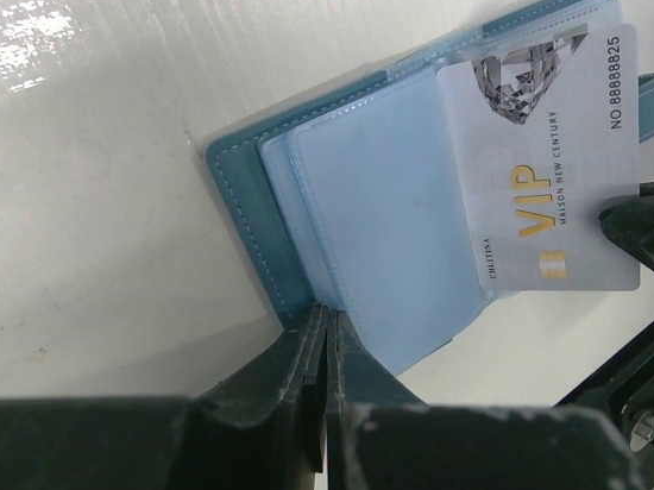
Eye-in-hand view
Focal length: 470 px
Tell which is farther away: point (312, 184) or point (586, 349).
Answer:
point (586, 349)
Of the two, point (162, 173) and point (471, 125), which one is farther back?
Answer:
point (471, 125)
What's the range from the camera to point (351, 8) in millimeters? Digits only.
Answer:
134
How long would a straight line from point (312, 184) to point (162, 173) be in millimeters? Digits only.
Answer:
40
